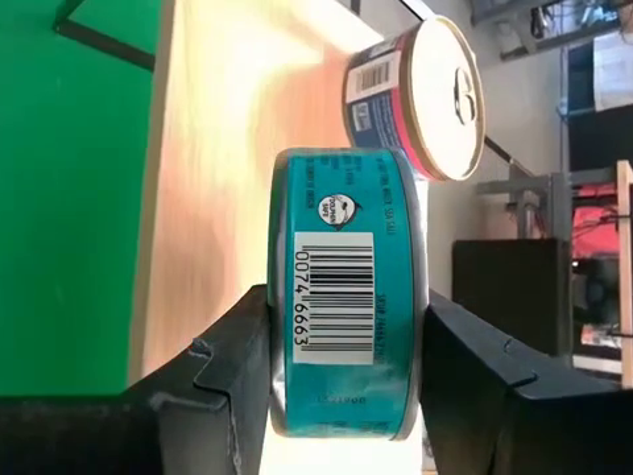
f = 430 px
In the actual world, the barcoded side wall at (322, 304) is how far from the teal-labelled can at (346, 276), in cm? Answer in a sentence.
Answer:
The teal-labelled can at (346, 276) lies at a distance from the barcoded side wall at (322, 304) of about 0.8 centimetres.
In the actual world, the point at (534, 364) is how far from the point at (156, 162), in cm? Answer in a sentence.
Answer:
The point at (156, 162) lies at a distance from the point at (534, 364) of about 13.2 centimetres.
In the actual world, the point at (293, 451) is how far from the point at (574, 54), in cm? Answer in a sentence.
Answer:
The point at (574, 54) lies at a distance from the point at (293, 451) of about 555.9 centimetres.
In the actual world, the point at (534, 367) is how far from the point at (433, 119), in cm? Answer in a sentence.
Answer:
The point at (433, 119) lies at a distance from the point at (534, 367) of about 17.0 centimetres.
